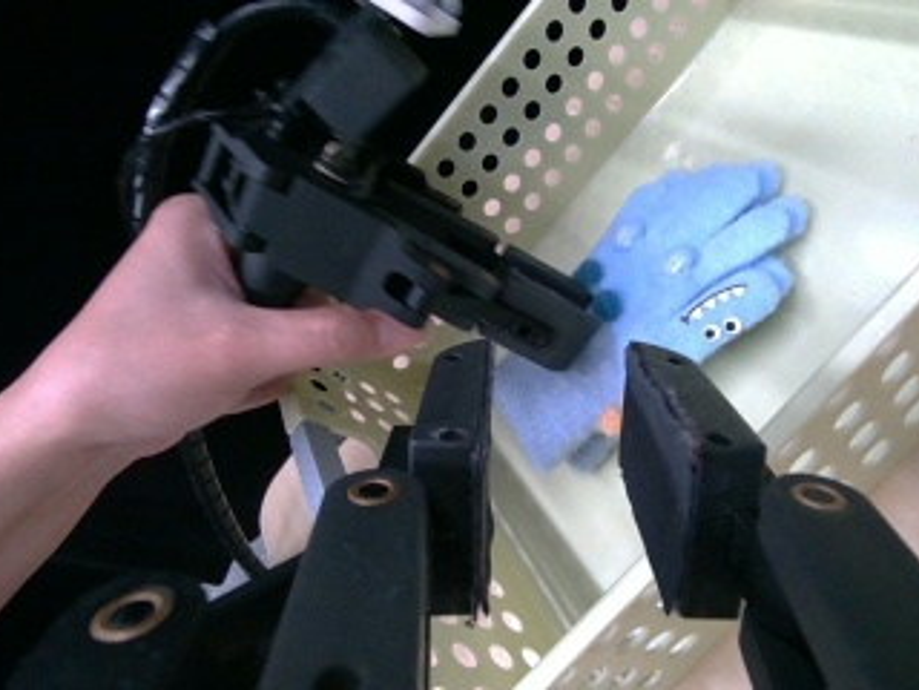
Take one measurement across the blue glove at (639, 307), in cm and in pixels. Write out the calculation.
Physical span ≈ 14.0 cm
Edge pixels: (508, 423), (780, 184)
Span in pixels = √((780 − 508)² + (423 − 184)²) = 362 px
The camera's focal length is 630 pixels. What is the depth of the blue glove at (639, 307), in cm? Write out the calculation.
Distance = focal length × physical span ÷ span in pixels = 630 × 14.0 ÷ 362 = 24.4 cm
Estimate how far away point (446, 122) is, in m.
0.27
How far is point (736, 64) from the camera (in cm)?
28.5
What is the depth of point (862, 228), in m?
0.21
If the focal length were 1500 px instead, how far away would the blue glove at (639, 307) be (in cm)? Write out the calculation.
Distance = focal length × physical span ÷ span in pixels = 1500 × 14.0 ÷ 362 = 58.0 cm
